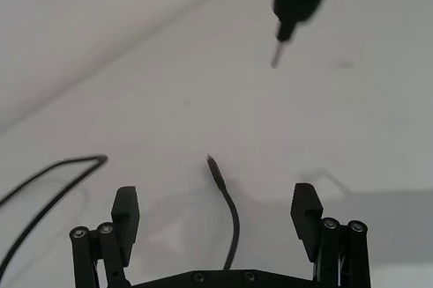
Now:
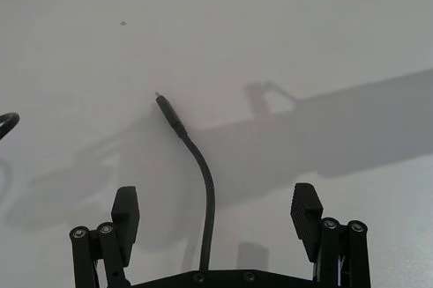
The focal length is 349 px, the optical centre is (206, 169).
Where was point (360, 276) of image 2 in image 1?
on the gripper
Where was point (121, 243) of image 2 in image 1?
on the gripper
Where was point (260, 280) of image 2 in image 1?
on the gripper
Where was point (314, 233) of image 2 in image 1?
on the gripper
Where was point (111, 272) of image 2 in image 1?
on the gripper
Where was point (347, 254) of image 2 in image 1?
on the gripper
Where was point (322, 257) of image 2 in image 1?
on the gripper
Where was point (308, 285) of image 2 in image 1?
on the gripper
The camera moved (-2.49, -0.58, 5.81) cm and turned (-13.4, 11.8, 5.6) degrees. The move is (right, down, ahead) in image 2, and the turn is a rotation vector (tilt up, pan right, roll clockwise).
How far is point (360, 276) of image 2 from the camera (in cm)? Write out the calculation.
Match in image 1: it moves with the camera, so can't triangulate
Depth by eye ≈ 13.3 cm
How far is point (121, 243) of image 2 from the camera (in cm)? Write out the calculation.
Match in image 1: it moves with the camera, so can't triangulate
Depth by eye ≈ 15.3 cm
